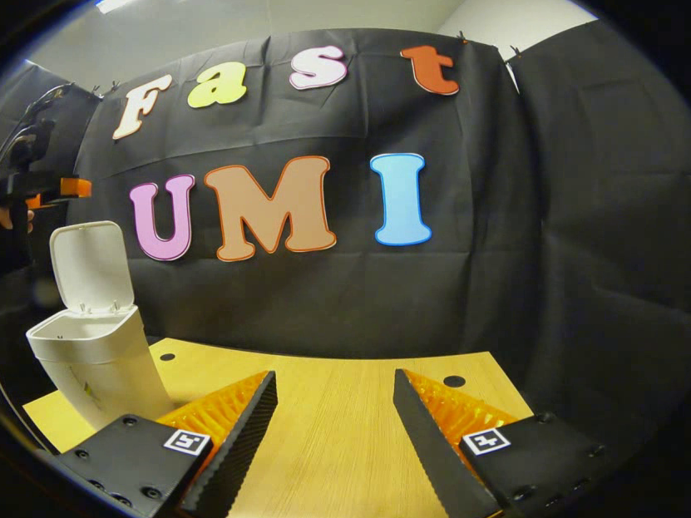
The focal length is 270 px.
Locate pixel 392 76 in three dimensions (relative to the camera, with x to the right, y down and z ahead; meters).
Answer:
(0.151, -0.632, 0.656)

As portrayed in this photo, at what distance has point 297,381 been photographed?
22.94 inches

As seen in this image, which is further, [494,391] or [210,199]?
[210,199]

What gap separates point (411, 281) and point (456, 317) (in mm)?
184

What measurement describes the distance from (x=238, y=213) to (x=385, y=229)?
0.41 m

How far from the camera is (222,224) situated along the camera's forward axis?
0.73m

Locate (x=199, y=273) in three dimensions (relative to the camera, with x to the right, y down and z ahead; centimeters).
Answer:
(-44.8, 4.2, 75.7)

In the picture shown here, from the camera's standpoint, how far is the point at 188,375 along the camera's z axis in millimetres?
567

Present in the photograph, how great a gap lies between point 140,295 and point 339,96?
100.1cm

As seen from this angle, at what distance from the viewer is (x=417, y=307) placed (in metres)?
0.73

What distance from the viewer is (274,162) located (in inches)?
27.84

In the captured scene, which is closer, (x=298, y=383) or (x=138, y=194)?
(x=298, y=383)

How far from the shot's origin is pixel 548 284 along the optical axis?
0.66m

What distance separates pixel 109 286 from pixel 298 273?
487mm

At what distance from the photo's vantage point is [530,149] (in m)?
0.65

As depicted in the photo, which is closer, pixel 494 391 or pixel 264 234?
pixel 494 391

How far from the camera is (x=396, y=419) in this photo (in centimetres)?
42.5

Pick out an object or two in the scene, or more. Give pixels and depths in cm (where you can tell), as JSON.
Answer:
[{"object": "cloth wall", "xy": [555, 243], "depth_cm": 62.8}, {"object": "bin", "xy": [93, 359]}]
